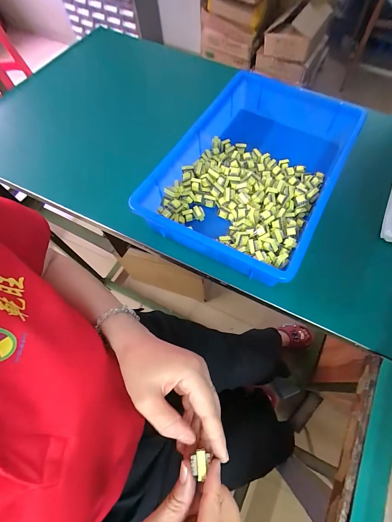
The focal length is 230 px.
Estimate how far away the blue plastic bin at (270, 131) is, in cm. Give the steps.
Edge pixels: (284, 83), (207, 256)
Real size ≈ 32.3 cm
Apparent size = √((284 − 207)² + (256 − 83)²) = 189 px
Depth = focal length × real size ÷ apparent size = 230 × 32.3 ÷ 189 = 39.3 cm
